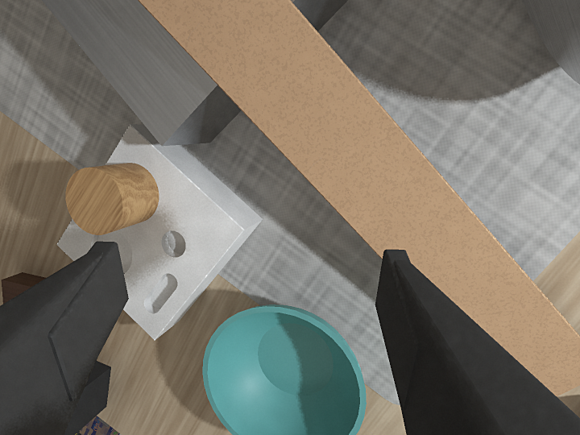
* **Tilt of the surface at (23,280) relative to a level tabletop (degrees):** 88°
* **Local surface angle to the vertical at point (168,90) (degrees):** 90°
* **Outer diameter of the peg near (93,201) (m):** 0.032m
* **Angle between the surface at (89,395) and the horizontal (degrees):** 90°
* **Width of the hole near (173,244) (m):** 0.015m
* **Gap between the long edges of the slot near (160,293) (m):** 0.010m
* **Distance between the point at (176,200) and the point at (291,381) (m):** 0.123m
